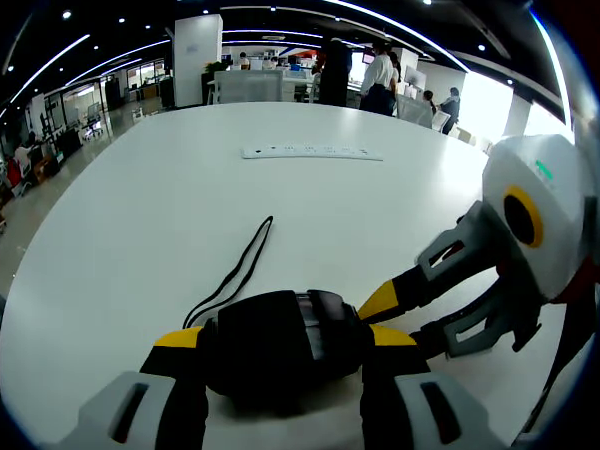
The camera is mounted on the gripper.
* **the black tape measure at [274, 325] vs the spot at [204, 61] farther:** The spot at [204, 61].
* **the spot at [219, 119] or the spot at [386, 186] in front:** The spot at [386, 186].
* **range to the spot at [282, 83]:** 1247 millimeters.
